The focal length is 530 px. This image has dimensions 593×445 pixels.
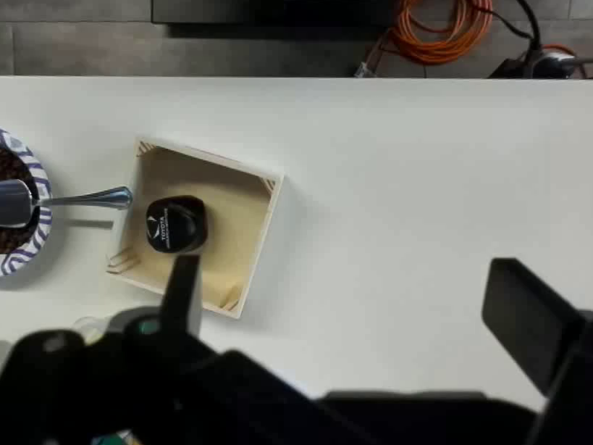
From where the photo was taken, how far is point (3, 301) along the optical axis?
1.771ft

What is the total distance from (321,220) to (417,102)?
14.1 cm

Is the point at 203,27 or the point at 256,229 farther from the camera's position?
the point at 203,27

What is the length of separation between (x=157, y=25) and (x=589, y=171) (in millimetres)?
1176

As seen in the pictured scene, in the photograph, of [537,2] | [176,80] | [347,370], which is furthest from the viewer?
[537,2]

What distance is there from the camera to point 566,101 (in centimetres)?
50.5

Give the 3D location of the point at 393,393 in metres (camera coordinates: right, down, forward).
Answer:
(0.096, 0.171, 0.549)

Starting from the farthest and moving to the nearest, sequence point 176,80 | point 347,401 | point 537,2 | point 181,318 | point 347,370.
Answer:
point 537,2 > point 347,370 > point 176,80 > point 181,318 > point 347,401

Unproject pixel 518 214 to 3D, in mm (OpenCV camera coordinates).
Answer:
(206, -8, 521)

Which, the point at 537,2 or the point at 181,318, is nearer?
the point at 181,318

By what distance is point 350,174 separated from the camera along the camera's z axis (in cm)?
51.6

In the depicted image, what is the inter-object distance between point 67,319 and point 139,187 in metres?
0.17

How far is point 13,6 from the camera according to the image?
4.524 feet

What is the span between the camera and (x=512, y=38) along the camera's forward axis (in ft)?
4.38

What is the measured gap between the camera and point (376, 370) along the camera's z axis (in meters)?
0.54

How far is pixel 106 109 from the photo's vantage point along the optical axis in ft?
1.66

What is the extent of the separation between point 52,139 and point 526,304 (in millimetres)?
488

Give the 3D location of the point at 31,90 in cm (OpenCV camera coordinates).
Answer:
(-26.4, -13.2, 50.4)

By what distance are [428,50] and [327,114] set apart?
90.5 cm

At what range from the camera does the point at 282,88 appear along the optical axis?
50.4 centimetres

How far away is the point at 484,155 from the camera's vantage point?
513 mm

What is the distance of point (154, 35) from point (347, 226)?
108.5 cm

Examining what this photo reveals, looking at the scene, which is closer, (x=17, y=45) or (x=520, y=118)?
(x=520, y=118)
